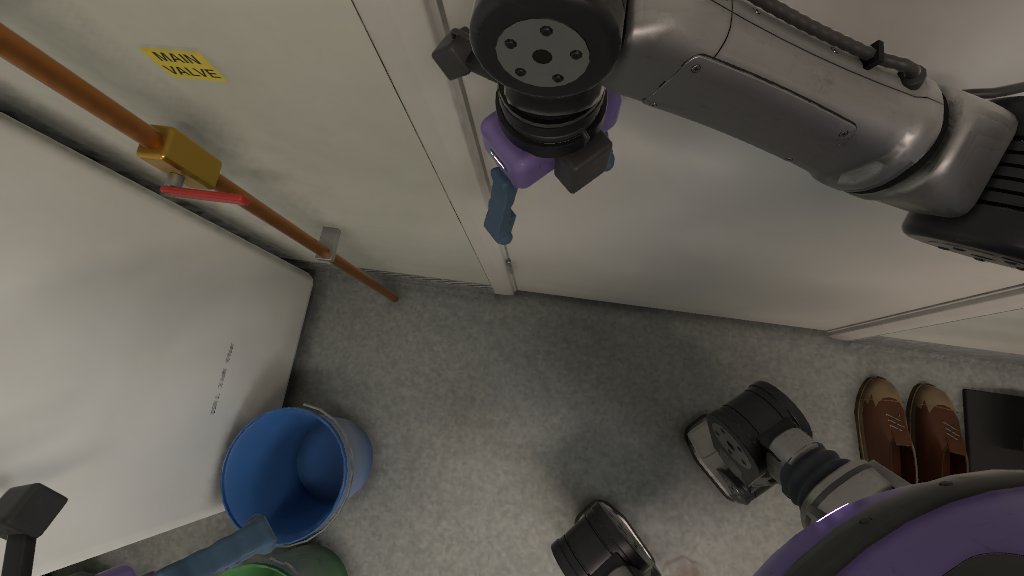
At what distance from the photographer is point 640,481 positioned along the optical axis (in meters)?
1.112

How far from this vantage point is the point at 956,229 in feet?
0.915

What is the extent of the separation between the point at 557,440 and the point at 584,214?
0.679 meters

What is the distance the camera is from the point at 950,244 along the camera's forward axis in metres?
0.295

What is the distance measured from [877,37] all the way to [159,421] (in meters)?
1.059

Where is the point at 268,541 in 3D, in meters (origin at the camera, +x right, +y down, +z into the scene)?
(-0.191, 0.198, 0.362)

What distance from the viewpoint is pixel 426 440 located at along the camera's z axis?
46.04 inches

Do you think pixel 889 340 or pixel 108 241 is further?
pixel 889 340

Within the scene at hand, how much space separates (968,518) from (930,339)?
98.5 centimetres

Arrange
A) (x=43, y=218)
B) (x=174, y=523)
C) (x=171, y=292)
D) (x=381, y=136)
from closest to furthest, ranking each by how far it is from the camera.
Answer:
(x=381, y=136) → (x=43, y=218) → (x=171, y=292) → (x=174, y=523)

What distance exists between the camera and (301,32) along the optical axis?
365mm

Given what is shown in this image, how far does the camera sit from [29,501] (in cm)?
26.5

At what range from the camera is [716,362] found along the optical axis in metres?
1.163

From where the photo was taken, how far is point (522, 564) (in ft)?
3.572

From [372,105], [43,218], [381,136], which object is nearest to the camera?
[372,105]

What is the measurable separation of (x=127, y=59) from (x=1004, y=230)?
0.692 m

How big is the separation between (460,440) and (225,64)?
3.135ft

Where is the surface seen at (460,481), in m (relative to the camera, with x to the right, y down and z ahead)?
(-0.127, 0.478, 1.141)

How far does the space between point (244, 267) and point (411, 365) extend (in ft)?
1.508

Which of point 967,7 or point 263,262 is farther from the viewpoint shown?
point 263,262

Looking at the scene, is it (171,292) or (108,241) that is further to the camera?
(171,292)

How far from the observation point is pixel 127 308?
0.710m

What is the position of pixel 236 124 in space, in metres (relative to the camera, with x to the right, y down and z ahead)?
(-0.316, -0.188, 0.530)
